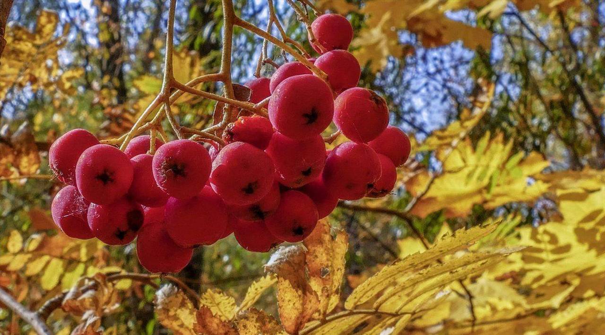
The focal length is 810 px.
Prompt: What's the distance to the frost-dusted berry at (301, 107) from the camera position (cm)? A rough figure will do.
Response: Approximately 12 centimetres.

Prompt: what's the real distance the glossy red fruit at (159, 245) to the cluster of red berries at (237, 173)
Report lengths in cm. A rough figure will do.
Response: Approximately 2 centimetres.

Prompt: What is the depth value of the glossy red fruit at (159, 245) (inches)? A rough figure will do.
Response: Approximately 5 inches.

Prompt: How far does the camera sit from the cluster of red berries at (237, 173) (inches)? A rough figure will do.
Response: Approximately 5 inches.

